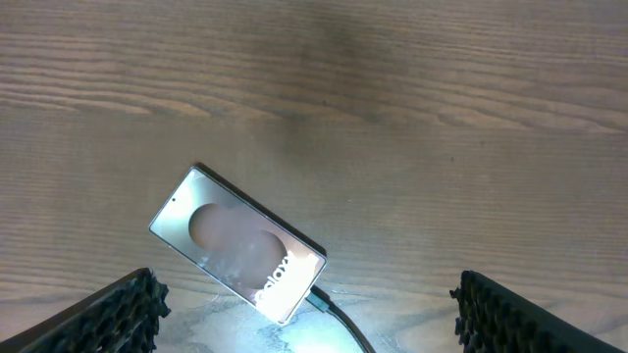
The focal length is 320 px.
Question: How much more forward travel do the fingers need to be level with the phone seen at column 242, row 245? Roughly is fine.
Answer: 18 cm from the fingertips.

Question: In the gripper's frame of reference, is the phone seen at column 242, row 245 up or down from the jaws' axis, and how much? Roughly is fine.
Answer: Go 12 cm down.

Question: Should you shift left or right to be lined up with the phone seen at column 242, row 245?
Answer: Left!

